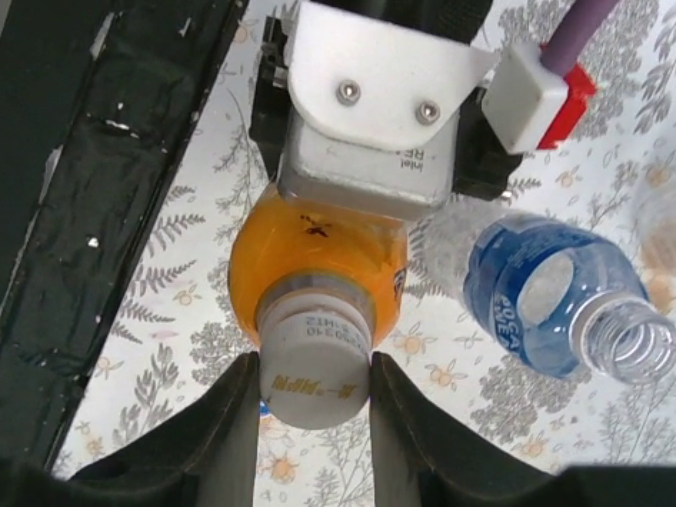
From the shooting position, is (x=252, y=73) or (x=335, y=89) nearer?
(x=335, y=89)

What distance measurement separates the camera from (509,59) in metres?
0.130

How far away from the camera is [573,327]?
0.210m

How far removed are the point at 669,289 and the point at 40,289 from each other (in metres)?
0.447

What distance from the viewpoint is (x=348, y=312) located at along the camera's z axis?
0.486 ft

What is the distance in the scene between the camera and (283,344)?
0.440 feet

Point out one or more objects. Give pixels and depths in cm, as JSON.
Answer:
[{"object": "whitish cap", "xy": [315, 359], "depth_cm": 13.4}]

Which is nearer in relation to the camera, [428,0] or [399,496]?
[399,496]

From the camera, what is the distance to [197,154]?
14.39 inches

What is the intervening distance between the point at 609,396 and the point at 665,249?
12.0 centimetres

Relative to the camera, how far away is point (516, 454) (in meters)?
0.424

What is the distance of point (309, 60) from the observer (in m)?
0.136

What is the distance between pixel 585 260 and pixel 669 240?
19.3cm

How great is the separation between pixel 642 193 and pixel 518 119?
0.326 metres

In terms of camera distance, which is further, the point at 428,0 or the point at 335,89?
the point at 428,0

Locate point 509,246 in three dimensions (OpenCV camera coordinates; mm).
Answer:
(77, -3, 256)

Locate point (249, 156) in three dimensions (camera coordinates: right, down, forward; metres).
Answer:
(-0.058, -0.063, 0.370)

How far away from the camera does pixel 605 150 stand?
0.396m
